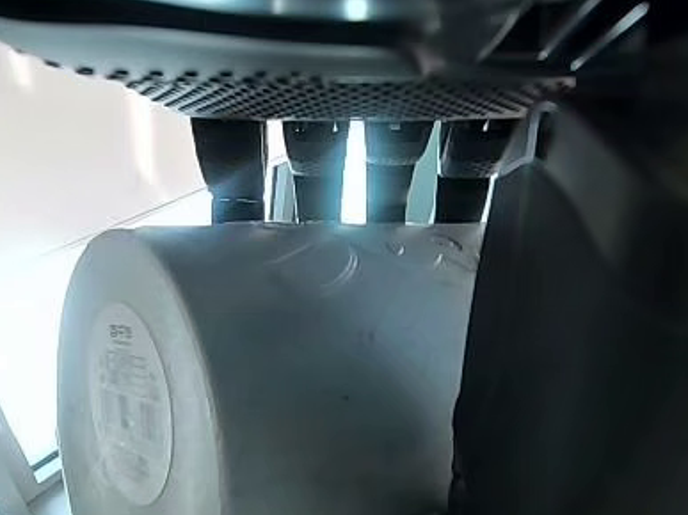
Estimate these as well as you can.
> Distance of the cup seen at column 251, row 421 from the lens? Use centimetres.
7.2
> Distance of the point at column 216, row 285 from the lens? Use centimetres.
7.9
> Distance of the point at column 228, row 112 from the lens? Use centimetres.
8.5
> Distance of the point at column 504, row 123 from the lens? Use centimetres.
11.0
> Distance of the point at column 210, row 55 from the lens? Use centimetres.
6.1
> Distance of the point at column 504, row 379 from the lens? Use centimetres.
6.1
